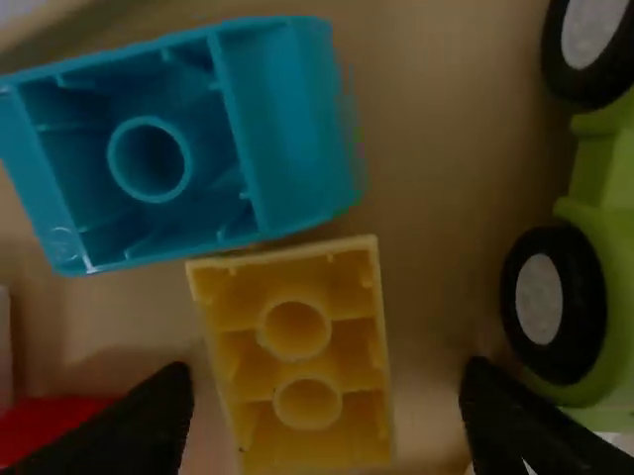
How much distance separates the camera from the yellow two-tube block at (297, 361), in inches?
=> 2.9 in
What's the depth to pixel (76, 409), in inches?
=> 3.7 in
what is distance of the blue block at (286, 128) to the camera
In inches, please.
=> 2.4 in
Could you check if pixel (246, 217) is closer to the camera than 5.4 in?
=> Yes
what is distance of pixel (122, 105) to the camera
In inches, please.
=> 2.8 in
